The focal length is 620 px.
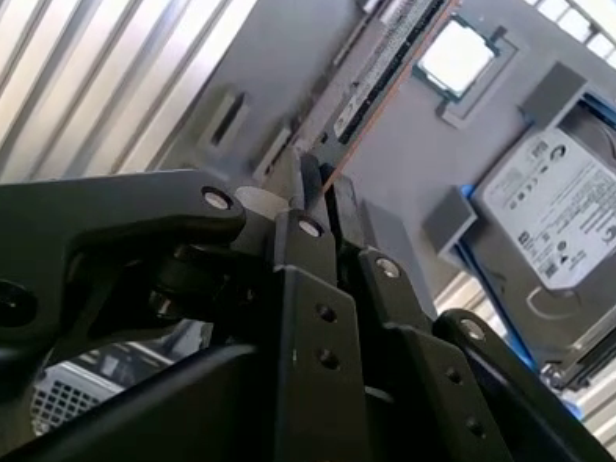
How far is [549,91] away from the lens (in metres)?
0.345

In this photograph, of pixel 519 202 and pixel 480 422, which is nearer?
pixel 480 422

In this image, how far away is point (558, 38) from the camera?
1.139 ft

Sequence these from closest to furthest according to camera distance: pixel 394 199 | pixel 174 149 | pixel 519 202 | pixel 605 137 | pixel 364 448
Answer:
pixel 364 448
pixel 605 137
pixel 519 202
pixel 174 149
pixel 394 199

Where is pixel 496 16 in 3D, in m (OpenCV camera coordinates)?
(0.103, -0.118, 0.338)

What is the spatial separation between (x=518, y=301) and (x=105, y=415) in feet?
0.908

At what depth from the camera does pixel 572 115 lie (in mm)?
338

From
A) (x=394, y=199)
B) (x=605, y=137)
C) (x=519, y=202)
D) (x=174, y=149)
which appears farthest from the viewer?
(x=394, y=199)

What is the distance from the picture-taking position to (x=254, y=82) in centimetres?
34.9

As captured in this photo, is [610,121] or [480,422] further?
[610,121]

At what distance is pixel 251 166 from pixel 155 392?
1.007 feet

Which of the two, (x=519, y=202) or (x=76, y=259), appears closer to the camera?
(x=76, y=259)

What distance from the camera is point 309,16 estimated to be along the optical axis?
0.333m

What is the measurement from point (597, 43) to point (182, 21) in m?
0.237

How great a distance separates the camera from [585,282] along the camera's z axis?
0.283 m

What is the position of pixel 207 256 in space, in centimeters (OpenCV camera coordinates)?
(-1.7, 0.4, 10.3)

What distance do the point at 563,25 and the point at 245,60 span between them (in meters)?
0.181

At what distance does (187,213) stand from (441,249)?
0.288 metres

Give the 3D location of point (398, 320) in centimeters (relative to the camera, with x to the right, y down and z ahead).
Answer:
(1.5, 1.5, 10.7)

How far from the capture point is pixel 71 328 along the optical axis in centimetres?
8.9

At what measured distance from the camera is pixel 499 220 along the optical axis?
1.152 ft

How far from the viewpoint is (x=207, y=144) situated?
1.125 feet
